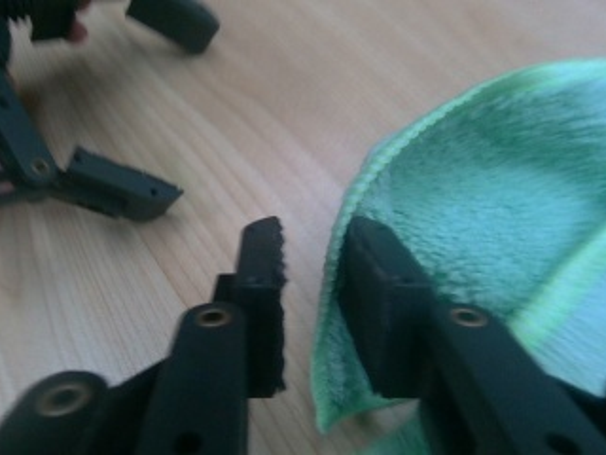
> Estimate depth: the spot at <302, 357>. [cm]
13.3 cm
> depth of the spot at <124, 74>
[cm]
20.9 cm
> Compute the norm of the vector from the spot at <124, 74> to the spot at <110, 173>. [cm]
9.5 cm
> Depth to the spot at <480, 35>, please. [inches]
7.4 in
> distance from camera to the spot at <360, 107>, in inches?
7.0 in
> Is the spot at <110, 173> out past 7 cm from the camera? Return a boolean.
True
